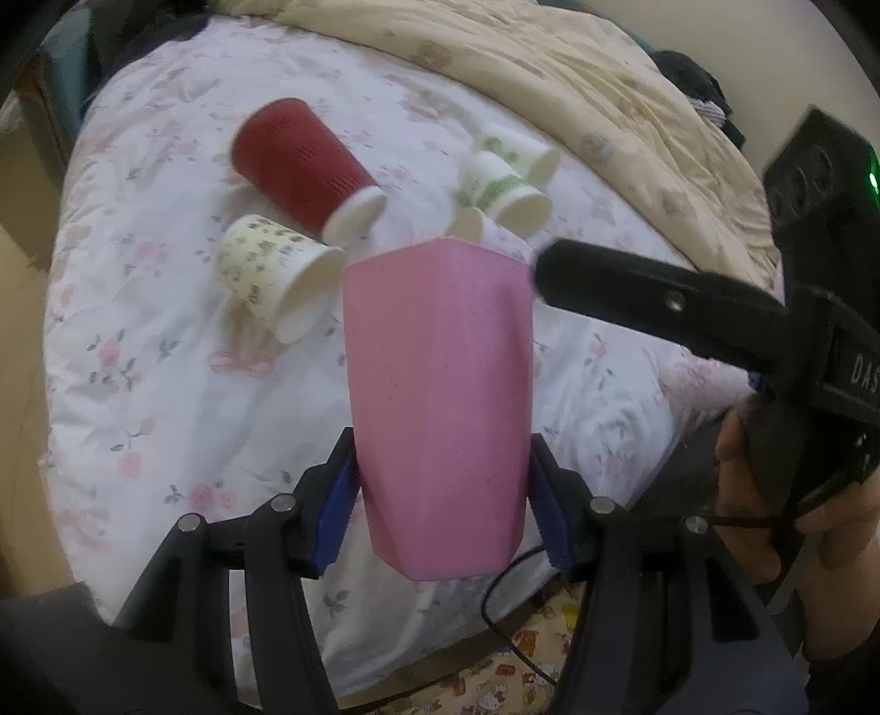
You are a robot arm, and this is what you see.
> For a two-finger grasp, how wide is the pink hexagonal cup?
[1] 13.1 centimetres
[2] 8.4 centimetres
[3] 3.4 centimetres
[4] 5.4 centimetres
4
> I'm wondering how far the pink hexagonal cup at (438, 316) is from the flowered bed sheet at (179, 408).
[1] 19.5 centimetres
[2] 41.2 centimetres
1
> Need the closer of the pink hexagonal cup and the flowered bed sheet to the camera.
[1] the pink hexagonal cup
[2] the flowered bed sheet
1
